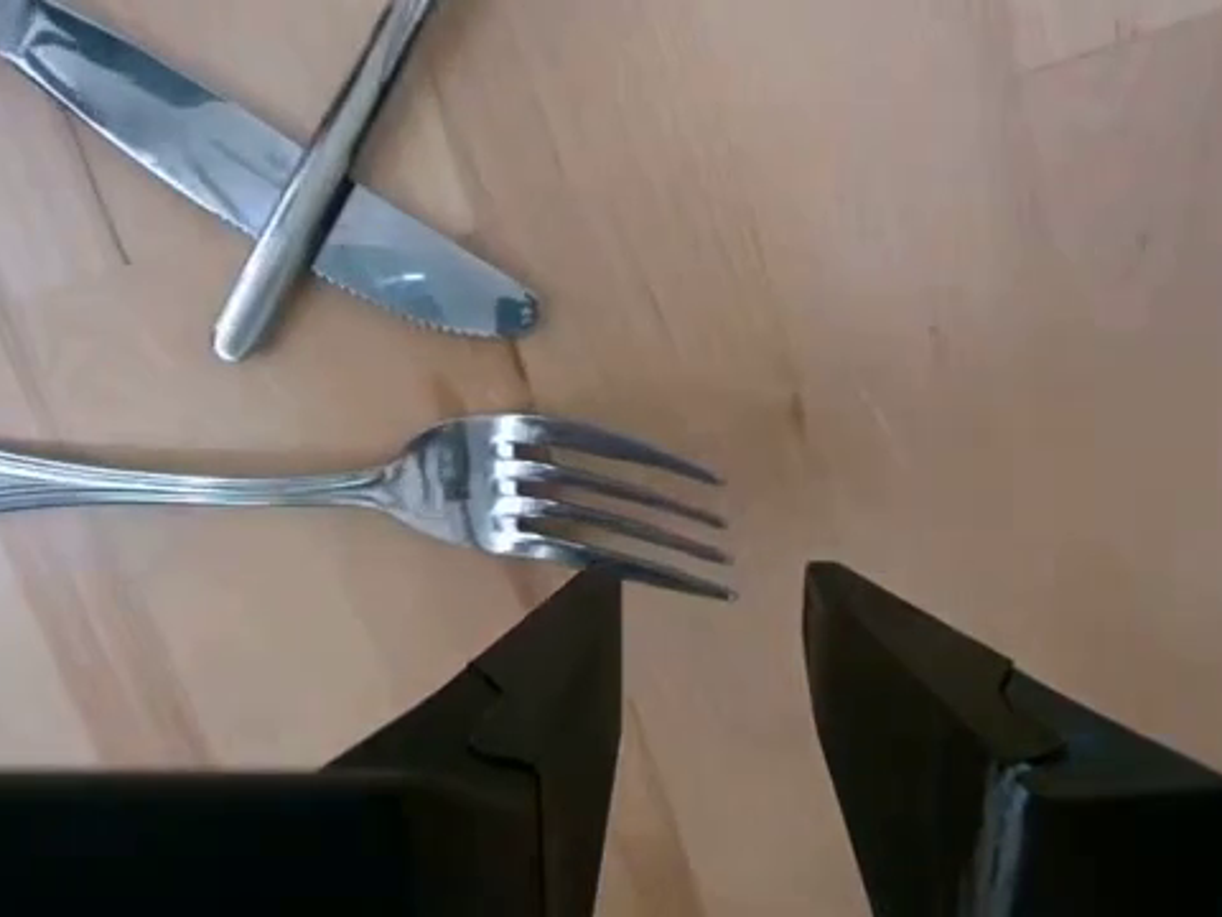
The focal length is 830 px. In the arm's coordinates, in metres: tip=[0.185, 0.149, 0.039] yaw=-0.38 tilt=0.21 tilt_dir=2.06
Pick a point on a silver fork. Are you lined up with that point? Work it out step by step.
Silver fork: at (469, 487)
Where the gripper would land: (741, 499)
Gap right in the picture ≈ -0.051 m
Gap up in the picture ≈ 0.001 m
Picture right, in the arm's axes = (cos(yaw), sin(yaw)) = (cos(-0.38), sin(-0.38)) = (0.929, -0.371)
Picture up, in the arm's axes = (-sin(yaw), cos(yaw)) = (0.371, 0.929)
Move = gap right · picture right + gap up · picture up = -0.051 · (0.929, -0.371) + 0.001 · (0.371, 0.929) = (-0.047, 0.020) m
New position = tip + move = (0.185, 0.149) + (-0.047, 0.020) = (0.138, 0.169) m
Length of the move = √((-0.047)² + 0.020²) = 0.051 m
Lined up (within 0.02 m)? 0.051 ≥ 0.02, so no
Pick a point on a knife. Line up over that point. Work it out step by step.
Knife: at (215, 151)
Where the gripper would land: (741, 499)
Gap right in the picture ≈ -0.096 m
Gap up in the picture ≈ 0.062 m
Picture right, in the arm's axes = (cos(yaw), sin(yaw)) = (cos(-0.38), sin(-0.38)) = (0.929, -0.371)
Picture up, in the arm's axes = (-sin(yaw), cos(yaw)) = (0.371, 0.929)
Move = gap right · picture right + gap up · picture up = -0.096 · (0.929, -0.371) + 0.062 · (0.371, 0.929) = (-0.066, 0.093) m
New position = tip + move = (0.185, 0.149) + (-0.066, 0.093) = (0.119, 0.242) m
Length of the move = √((-0.066)² + 0.093²) = 0.114 m
Lined up to begin with (within 0.02 m)? 0.114 ≥ 0.02, so no
